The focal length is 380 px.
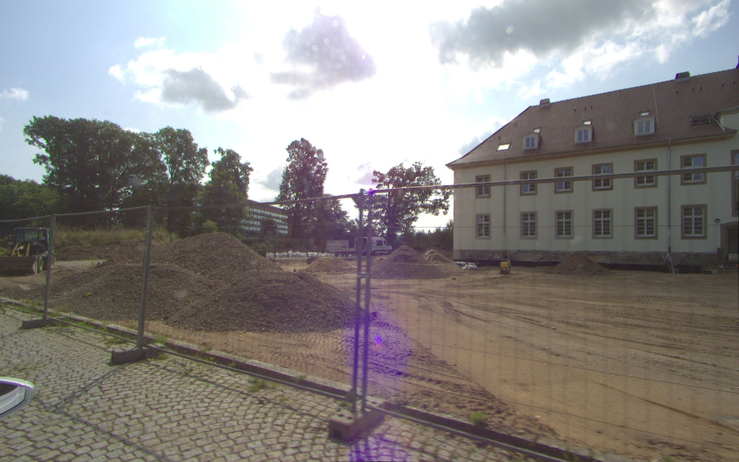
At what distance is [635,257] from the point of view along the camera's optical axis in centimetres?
3071

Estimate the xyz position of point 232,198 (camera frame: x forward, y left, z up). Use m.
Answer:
(75.96, 27.66, 7.68)

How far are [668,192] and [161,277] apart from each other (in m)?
35.2

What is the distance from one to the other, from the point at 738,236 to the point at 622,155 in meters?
10.2

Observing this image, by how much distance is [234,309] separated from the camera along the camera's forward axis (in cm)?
870

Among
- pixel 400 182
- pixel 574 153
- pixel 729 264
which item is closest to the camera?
pixel 729 264

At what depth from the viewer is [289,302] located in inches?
353

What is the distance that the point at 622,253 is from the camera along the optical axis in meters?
31.2

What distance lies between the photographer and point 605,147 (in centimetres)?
3142

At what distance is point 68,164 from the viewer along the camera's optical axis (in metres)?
78.5

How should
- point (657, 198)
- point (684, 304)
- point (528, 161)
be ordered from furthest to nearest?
point (528, 161)
point (657, 198)
point (684, 304)

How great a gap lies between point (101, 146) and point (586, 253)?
89090 millimetres

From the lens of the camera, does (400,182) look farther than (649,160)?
Yes

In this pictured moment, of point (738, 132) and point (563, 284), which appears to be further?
point (738, 132)

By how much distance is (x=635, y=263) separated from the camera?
3069 centimetres

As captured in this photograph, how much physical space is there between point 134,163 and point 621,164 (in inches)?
3277

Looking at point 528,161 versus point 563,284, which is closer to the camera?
point 563,284

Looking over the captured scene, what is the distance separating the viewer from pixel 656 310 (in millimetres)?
11519

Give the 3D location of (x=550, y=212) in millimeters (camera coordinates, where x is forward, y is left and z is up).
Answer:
(34251, -16397, 2223)

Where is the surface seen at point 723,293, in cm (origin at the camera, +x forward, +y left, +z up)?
(1620, -1516, -230)

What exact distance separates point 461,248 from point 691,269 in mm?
18153

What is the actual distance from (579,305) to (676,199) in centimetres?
2424

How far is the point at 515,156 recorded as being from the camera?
117 ft
